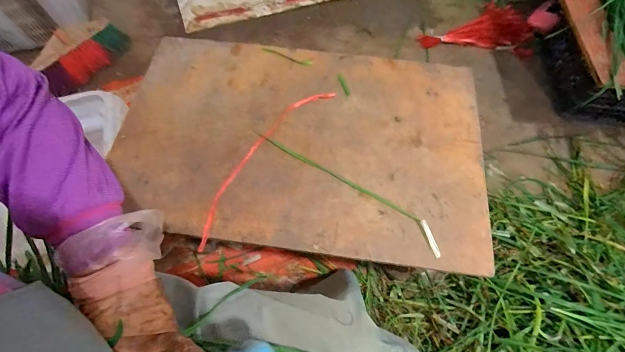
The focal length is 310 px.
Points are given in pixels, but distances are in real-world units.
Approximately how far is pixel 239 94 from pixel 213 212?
0.770ft

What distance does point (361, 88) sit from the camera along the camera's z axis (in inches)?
23.57

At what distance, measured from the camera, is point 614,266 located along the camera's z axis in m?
0.699

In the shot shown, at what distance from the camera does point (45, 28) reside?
0.966 metres

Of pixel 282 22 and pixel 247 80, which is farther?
pixel 282 22

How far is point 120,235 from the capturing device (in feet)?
0.904

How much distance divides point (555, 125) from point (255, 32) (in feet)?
3.684

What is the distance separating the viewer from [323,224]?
0.478m

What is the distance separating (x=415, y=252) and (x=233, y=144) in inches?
13.26

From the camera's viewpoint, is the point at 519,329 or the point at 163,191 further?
the point at 519,329

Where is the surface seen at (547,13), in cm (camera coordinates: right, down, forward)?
(86.5, -59.8, 115.9)

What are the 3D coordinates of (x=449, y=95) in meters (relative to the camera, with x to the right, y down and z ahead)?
(0.256, -0.151, 0.589)

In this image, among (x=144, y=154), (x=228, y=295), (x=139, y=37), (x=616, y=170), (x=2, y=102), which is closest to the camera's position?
(x=2, y=102)

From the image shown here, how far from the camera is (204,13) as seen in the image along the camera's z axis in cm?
131.1

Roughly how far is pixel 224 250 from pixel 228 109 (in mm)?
376

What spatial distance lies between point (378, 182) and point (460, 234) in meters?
0.144

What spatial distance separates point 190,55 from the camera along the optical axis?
0.635 m

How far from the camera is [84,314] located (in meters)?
0.267

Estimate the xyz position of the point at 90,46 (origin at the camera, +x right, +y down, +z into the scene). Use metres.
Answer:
(-0.728, -0.425, 1.033)

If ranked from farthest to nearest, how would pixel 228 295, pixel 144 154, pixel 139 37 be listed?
pixel 139 37 → pixel 144 154 → pixel 228 295

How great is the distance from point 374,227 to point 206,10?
1.267 metres

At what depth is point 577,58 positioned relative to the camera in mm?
1013

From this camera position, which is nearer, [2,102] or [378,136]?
[2,102]
